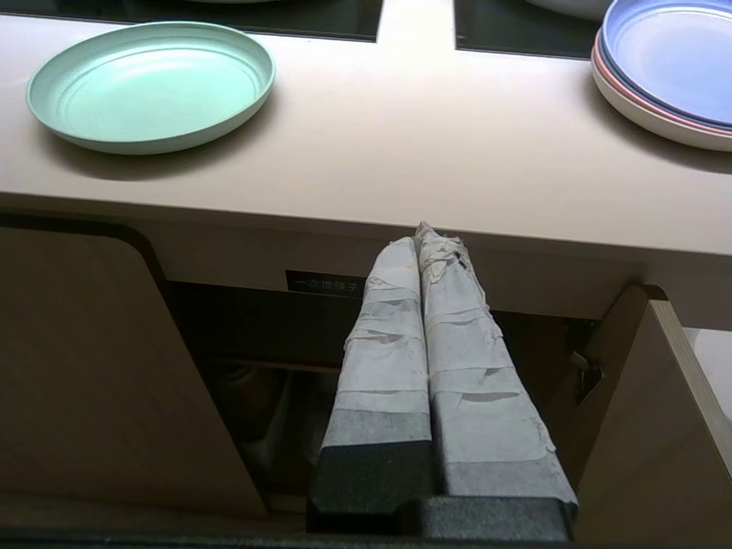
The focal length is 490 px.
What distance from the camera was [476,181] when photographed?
0.375 meters

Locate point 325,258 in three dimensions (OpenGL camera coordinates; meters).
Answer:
(-0.031, 0.012, -0.379)

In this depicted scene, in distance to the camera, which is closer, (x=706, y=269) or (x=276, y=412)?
(x=706, y=269)

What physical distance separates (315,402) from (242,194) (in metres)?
0.642

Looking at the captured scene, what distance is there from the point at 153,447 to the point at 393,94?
1.991 feet

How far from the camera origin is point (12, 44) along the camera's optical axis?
1.540 ft

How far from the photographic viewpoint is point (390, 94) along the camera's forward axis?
0.443 metres

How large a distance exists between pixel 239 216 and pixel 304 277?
7.8 cm

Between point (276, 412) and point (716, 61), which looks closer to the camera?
point (716, 61)

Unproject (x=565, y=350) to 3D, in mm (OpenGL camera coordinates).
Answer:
(201, -77, -492)

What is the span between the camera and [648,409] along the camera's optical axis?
0.365 metres

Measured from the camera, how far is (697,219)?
35.8cm

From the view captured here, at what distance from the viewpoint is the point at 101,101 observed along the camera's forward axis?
419 millimetres

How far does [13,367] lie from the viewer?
1.840 feet

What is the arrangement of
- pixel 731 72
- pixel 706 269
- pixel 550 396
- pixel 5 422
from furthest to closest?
pixel 5 422
pixel 550 396
pixel 731 72
pixel 706 269

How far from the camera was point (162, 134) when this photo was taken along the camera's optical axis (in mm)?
395

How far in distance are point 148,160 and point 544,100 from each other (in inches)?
13.58

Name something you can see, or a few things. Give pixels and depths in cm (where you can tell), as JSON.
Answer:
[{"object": "small black label", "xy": [325, 283], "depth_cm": 40.6}, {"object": "dish", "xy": [151, 84], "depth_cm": 43.7}, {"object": "cabinet", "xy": [254, 335]}]
